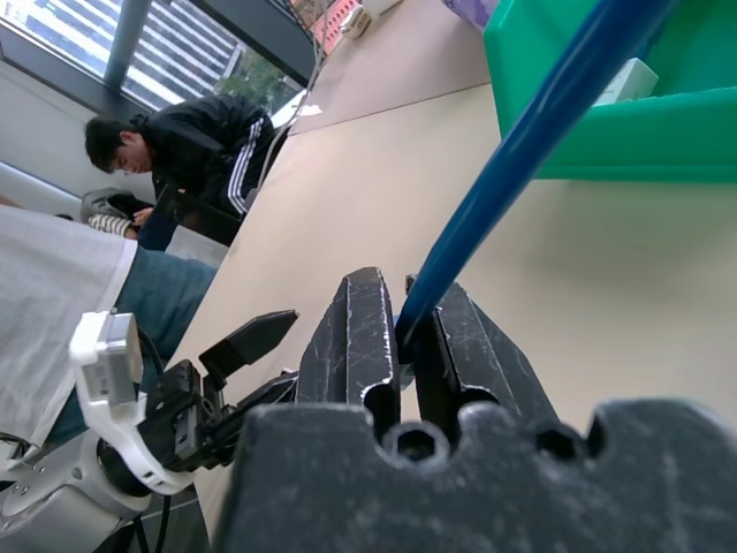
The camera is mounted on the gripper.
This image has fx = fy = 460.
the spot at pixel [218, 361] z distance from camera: 31.2 cm
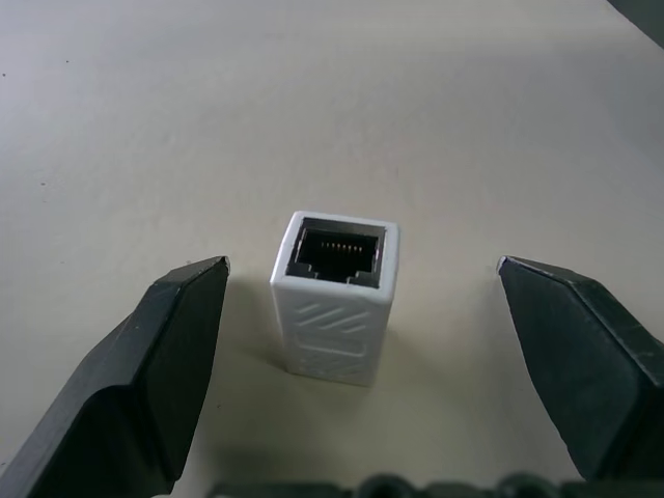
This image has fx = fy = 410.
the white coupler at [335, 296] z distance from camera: 7.6 cm
